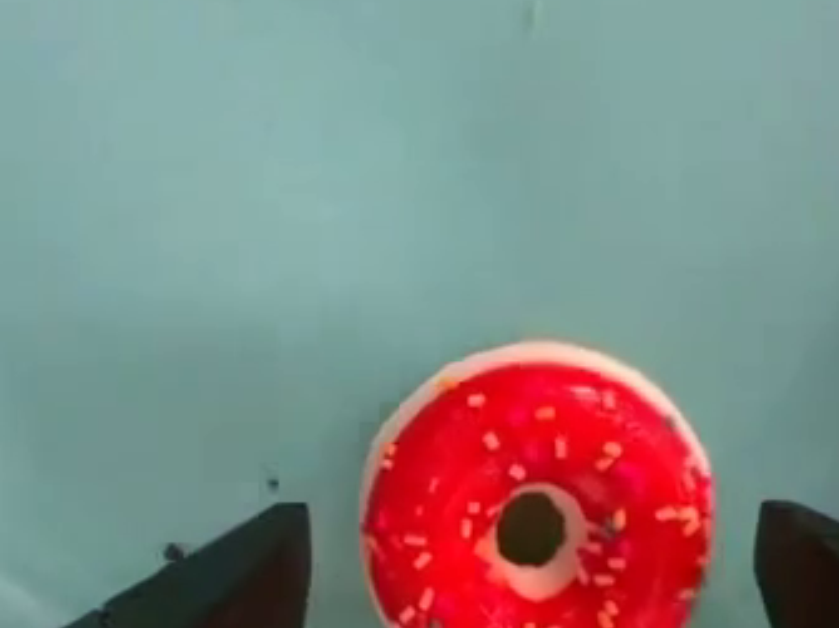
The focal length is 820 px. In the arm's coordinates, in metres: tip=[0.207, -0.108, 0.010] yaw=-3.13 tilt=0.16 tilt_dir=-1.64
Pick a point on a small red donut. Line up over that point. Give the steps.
Small red donut: pixel (536, 558)
Where the gripper would land: (554, 546)
Gap right in the image ≈ -0.002 m
Gap up in the image ≈ -0.003 m
Image right, in the arm's axes = (cos(yaw), sin(yaw)) = (cos(-3.13), sin(-3.13)) = (-1.000, -0.012)
Image up, in the arm's axes = (-sin(yaw), cos(yaw)) = (0.012, -1.000)
Move = gap right × image right + gap up × image up = -0.002 × (-1.000, -0.012) + (-0.003) × (0.012, -1.000) = (0.002, 0.003) m
New position = tip + move = (0.207, -0.108) + (0.002, 0.003) = (0.209, -0.105) m
Length of the move = √(0.002² + 0.003²) = 0.004 m
Lined up already (within 0.02 m)? 0.004 < 0.02, so yes
